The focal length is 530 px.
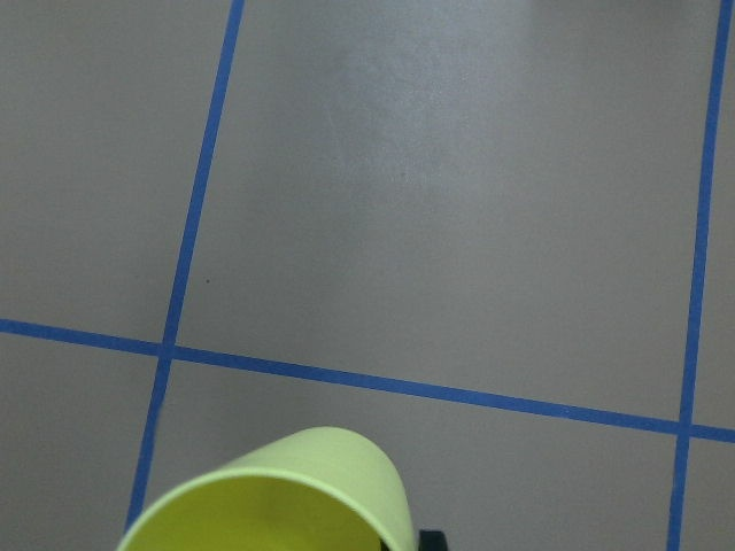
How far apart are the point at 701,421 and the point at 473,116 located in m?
0.298

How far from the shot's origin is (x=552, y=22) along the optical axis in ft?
1.444

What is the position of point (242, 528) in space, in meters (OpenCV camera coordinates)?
(-0.039, 0.080, 0.165)

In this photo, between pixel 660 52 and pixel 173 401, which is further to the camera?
pixel 660 52

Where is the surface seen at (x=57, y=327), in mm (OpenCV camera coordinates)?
(-235, 41, 401)

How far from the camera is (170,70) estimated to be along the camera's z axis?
425 mm

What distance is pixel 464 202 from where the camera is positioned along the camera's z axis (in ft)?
1.382

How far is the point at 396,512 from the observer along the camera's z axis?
0.141m

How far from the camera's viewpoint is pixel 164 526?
0.143 meters

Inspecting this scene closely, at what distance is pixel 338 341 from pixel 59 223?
0.235 meters

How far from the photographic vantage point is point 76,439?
1.287ft

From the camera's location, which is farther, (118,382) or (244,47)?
(244,47)

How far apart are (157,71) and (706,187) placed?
45.3 cm

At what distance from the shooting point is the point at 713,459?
0.406 meters

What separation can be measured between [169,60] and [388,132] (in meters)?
0.186

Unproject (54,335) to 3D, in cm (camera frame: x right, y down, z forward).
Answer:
(-23.7, 4.7, 40.0)

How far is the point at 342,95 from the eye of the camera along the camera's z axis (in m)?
0.428

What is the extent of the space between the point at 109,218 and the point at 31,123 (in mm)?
100

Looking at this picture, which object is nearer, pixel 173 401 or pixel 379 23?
pixel 173 401

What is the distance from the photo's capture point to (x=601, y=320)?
1.360 ft

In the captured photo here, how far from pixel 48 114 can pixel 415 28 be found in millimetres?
302
